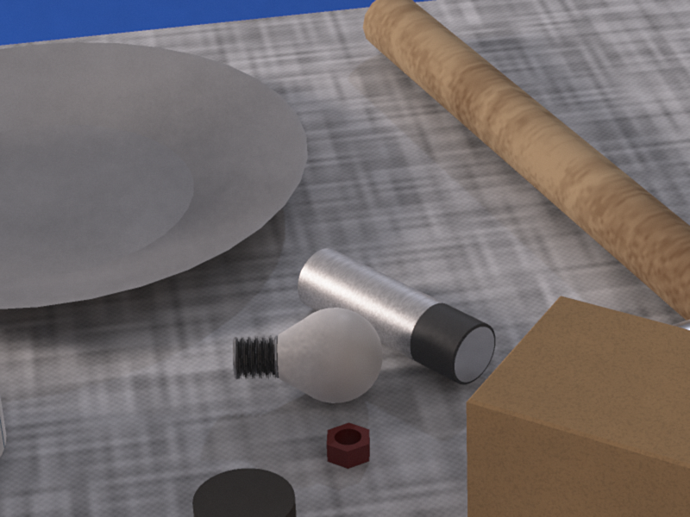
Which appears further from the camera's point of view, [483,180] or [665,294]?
[483,180]

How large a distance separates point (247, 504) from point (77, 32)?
2351 mm

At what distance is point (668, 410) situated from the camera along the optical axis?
0.539 metres

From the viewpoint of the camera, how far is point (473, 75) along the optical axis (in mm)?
800

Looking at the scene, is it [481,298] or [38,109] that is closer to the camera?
[481,298]

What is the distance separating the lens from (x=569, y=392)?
547mm

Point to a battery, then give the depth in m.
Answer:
(400, 315), 0.672 m

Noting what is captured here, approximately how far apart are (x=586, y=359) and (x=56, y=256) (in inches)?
9.67

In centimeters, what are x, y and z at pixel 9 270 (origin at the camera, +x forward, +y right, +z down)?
(73.2, -11.7, 0.4)

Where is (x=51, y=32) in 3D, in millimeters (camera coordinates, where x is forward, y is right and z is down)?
(2876, -402, -310)

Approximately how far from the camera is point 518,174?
0.784 meters

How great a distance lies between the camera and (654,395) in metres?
0.545

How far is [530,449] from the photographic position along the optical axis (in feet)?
1.782

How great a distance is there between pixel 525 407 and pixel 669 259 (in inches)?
6.34

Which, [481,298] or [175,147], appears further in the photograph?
[175,147]

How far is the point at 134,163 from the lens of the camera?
0.795 meters

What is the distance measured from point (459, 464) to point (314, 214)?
0.158 metres

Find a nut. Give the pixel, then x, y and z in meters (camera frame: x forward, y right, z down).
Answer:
[348,445], at (0.633, 0.001, 0.056)

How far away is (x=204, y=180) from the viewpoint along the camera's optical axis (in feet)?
2.551
